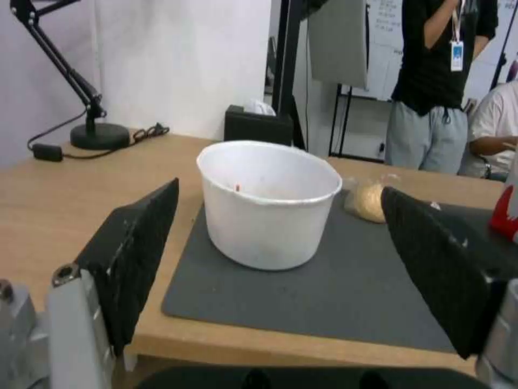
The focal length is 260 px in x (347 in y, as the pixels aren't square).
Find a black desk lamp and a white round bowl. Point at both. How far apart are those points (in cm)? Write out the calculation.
Black desk lamp: at (90, 135), depth ≈ 69.2 cm
White round bowl: at (267, 223), depth ≈ 34.4 cm
Gap in the image plane ≈ 48.2 cm
Depth gap = 69.2 − 34.4 = 34.8 cm
Straight-line distance = √(gap in the image plane² + depth gap²) = √(48.2² + 34.8²) = 59.4 cm
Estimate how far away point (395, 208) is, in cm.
11.5
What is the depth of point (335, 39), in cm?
175.9
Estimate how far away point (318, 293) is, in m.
0.36
